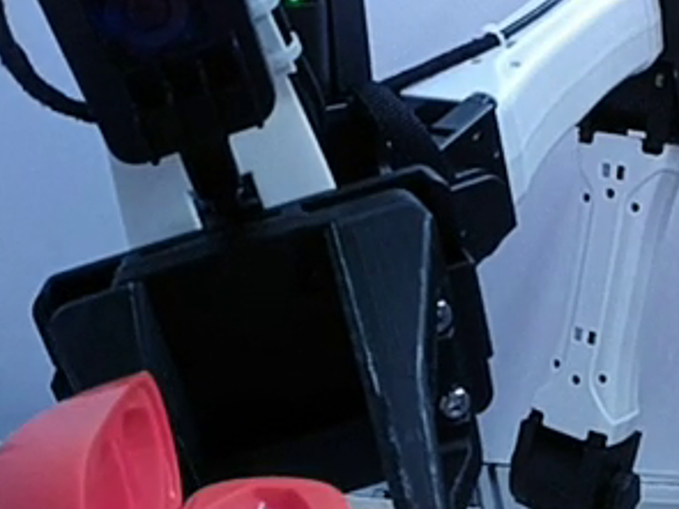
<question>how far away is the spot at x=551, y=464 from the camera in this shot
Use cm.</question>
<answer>Roughly 51.5 cm from the viewpoint.</answer>
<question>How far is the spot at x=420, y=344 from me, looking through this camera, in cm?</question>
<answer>About 14.1 cm from the camera.</answer>
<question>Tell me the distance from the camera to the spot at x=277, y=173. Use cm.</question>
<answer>It's about 18.6 cm away.</answer>
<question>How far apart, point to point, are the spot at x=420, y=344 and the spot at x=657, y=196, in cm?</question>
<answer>39.1 cm</answer>
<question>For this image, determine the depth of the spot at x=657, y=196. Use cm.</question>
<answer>Roughly 48.1 cm.</answer>
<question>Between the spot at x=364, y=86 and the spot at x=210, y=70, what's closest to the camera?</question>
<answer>The closer one is the spot at x=210, y=70.</answer>
